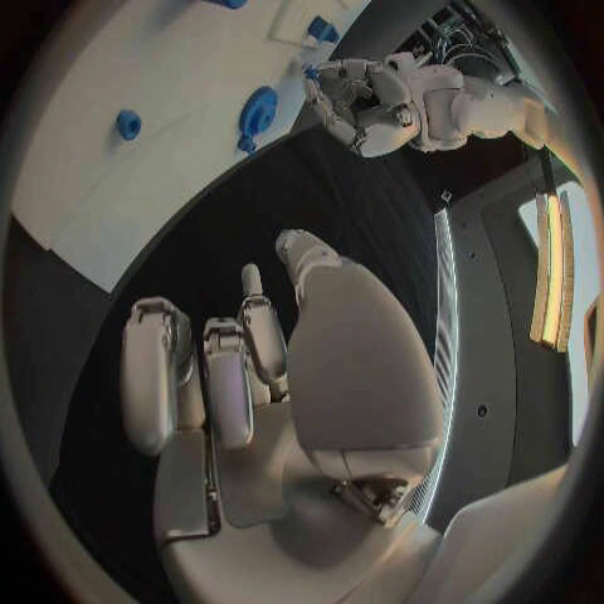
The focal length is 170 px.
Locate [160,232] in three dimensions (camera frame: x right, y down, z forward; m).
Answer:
(-0.178, -0.071, 0.170)

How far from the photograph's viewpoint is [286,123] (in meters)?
0.261

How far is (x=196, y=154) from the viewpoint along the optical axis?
0.465 feet

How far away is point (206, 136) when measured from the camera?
0.135 metres

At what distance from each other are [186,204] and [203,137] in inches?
3.23

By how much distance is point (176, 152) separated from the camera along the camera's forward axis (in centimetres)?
11.4

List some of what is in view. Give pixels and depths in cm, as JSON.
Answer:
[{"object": "gear", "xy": [258, 113], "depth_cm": 15.9}]

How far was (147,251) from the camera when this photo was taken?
167 millimetres

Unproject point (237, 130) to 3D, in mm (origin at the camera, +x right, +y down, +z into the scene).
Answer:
(-78, -175, 168)

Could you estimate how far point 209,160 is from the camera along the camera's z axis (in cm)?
16.9

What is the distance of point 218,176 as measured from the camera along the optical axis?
0.698 ft

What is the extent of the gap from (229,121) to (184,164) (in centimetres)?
6.6

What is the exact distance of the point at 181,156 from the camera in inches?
4.90
